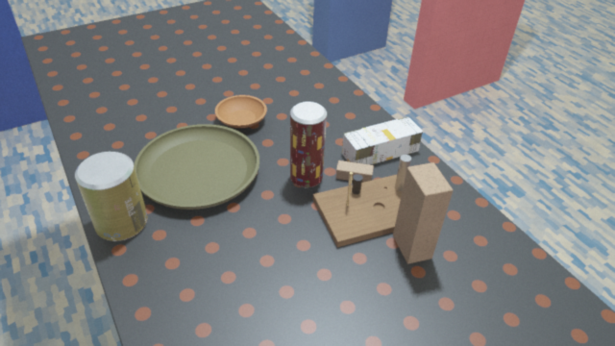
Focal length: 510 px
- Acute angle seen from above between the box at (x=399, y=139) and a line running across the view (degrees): 24
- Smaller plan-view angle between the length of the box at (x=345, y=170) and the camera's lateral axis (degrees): 11
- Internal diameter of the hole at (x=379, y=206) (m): 0.018
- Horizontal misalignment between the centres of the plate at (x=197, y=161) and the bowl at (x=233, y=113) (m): 0.154
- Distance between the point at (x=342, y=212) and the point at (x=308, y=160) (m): 0.094
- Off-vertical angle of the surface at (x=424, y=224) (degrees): 0
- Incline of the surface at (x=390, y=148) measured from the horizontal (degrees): 90
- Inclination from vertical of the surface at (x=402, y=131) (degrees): 89
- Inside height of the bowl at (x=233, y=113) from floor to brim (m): 0.018
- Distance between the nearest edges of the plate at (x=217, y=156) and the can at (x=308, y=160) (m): 0.050
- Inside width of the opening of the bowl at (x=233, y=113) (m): 0.085
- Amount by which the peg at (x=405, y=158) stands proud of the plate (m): 0.062
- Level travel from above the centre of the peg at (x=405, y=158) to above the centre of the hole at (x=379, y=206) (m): 0.056
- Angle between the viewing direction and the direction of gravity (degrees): 48
